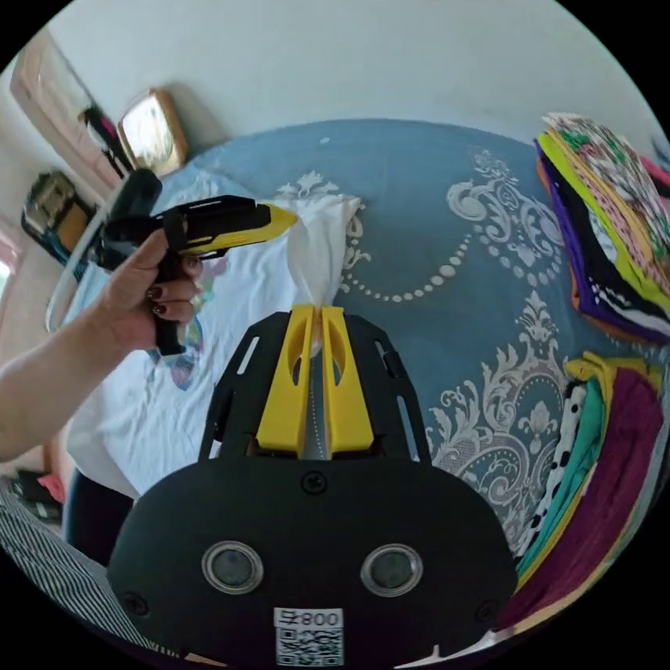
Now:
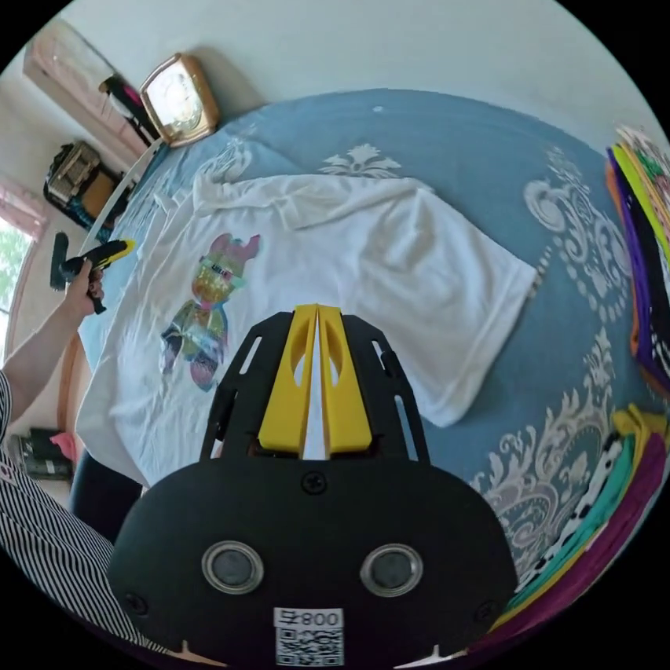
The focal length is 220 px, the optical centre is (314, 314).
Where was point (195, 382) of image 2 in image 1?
[176, 385]
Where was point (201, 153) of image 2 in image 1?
[172, 186]
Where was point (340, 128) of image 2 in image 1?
[292, 159]
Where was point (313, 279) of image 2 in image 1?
[269, 286]
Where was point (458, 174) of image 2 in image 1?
[388, 189]
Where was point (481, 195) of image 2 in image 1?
[407, 203]
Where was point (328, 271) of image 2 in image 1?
[281, 279]
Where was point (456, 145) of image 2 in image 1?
[389, 164]
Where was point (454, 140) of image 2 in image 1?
[387, 160]
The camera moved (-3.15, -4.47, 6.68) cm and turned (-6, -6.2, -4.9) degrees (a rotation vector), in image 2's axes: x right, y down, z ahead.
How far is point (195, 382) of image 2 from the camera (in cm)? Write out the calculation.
Match in image 1: (176, 385)
Lens distortion: too large to triangulate
Depth by eye ≈ 34.4 cm
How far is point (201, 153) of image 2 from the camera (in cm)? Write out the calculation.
Match in image 1: (172, 186)
Lens distortion: too large to triangulate
Depth by eye ≈ 67.9 cm
